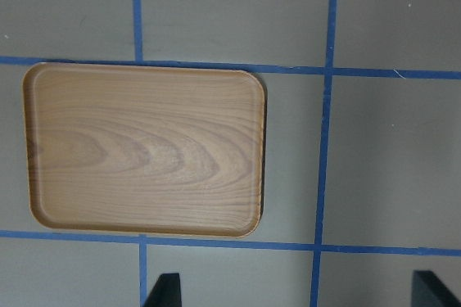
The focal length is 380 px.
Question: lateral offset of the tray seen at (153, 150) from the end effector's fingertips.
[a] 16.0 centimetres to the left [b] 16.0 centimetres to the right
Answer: a

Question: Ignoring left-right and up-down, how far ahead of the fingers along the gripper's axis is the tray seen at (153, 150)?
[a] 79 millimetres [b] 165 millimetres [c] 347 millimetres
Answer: c

